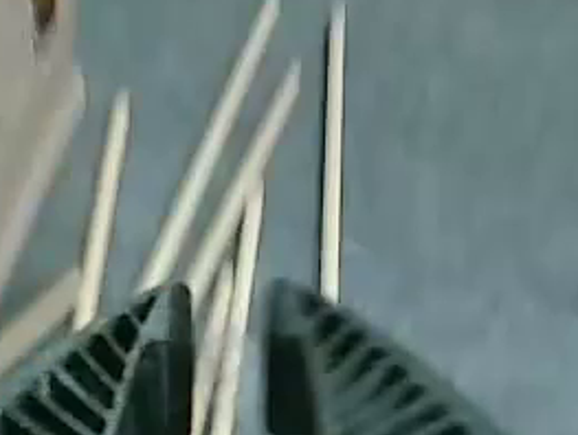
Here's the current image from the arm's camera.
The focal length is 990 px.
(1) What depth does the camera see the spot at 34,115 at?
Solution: The spot at 34,115 sits about 303 mm away.
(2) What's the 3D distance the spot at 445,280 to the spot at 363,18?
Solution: Approximately 118 mm.
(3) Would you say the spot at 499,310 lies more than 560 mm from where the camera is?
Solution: No
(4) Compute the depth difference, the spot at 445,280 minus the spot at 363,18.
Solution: My estimate is -58 mm.
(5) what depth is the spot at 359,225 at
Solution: Looks like 340 mm.
